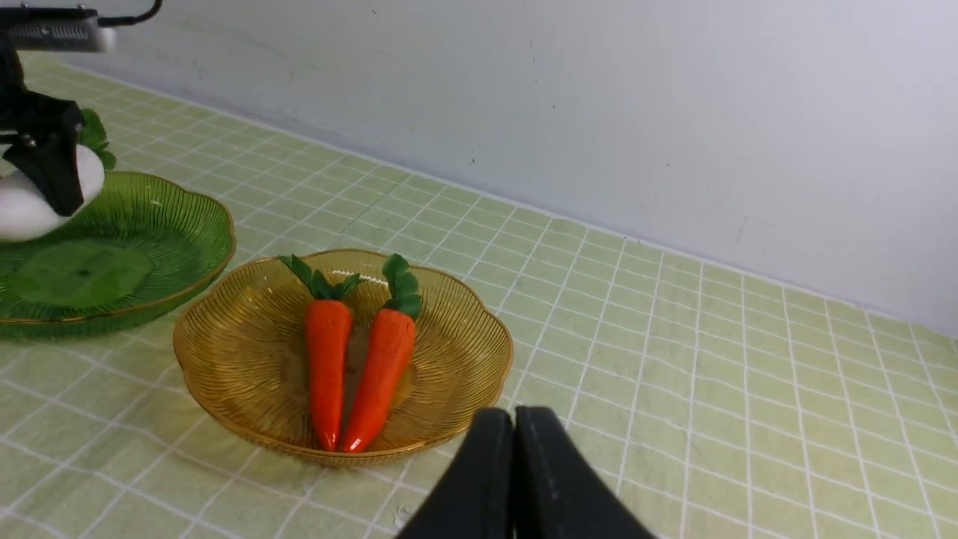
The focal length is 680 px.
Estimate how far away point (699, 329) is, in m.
0.715
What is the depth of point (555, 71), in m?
0.793
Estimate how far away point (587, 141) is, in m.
0.825
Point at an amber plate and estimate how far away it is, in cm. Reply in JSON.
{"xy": [237, 334], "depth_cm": 54.4}
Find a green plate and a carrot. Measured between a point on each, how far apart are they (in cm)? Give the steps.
Green plate: at (98, 278), depth ≈ 59.0 cm
Carrot: at (394, 323), depth ≈ 55.1 cm
Offset across the image ≈ 26.3 cm
Depth offset = 59.0 - 55.1 = 3.9 cm
Distance = sqrt(offset across the image^2 + depth offset^2) = sqrt(26.3^2 + 3.9^2) = 26.6 cm
